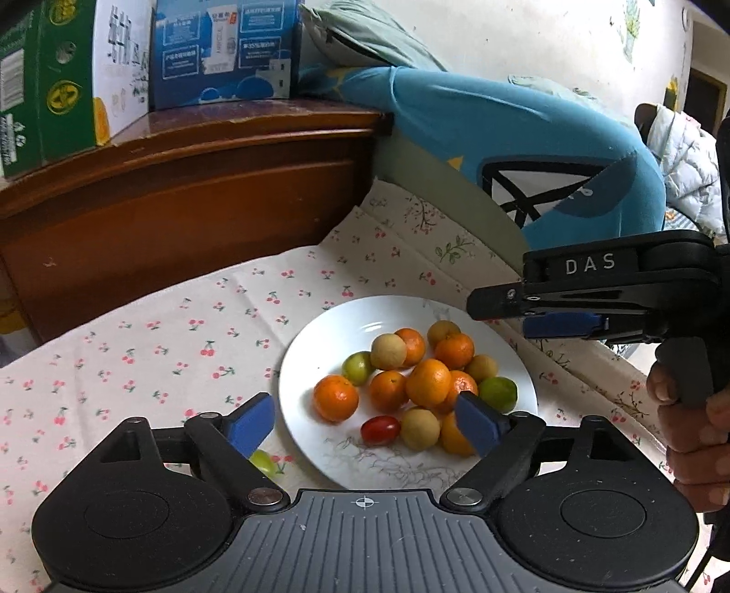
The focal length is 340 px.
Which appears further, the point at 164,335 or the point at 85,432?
the point at 164,335

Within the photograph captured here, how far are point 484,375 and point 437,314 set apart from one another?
86mm

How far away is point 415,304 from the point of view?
12.84 inches

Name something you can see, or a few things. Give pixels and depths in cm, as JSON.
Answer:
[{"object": "white plate", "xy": [320, 338], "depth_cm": 28.3}, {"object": "cherry-print cloth", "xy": [183, 329], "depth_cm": 27.8}]

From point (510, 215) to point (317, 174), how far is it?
0.216m

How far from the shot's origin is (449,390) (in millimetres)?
228

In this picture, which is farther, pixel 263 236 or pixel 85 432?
pixel 263 236

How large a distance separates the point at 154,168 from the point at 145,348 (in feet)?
0.547

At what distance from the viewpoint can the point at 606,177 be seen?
0.177 m

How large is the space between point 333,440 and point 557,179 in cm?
24.5

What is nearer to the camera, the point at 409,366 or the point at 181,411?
the point at 181,411

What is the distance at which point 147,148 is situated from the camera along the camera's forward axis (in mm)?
226

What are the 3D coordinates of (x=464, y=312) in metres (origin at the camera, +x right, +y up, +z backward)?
(0.095, 0.002, -0.321)

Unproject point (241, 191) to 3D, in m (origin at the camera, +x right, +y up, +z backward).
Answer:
(-0.130, 0.127, -0.321)

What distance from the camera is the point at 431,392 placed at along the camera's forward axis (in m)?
0.214

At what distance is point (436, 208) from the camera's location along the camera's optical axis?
0.328m

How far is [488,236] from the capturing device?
28.4 centimetres

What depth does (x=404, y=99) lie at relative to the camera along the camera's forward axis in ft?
1.015
